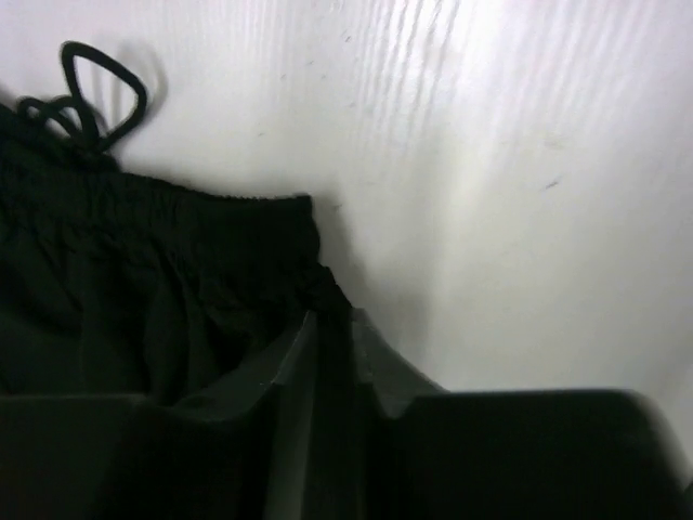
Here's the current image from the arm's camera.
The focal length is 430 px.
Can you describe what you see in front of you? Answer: A dark piece of fabric, which looks like a garment with a gathered band, lies on the left side of a pale surface. The dark, blurry parts of my gripper fill the bottom of the view, and most of the upper right is bare surface.
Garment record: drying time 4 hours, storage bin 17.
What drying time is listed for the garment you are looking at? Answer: The listed drying time is 4 hours.
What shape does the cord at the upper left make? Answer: The cord makes rounded loops, like part of a bow.
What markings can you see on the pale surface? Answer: It has faint streaky lines and a few small dark specks.
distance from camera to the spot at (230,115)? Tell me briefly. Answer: That's 17.4 cm.
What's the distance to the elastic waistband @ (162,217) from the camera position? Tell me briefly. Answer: The depth is 19.1 cm.
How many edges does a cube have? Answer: Twelve edges.
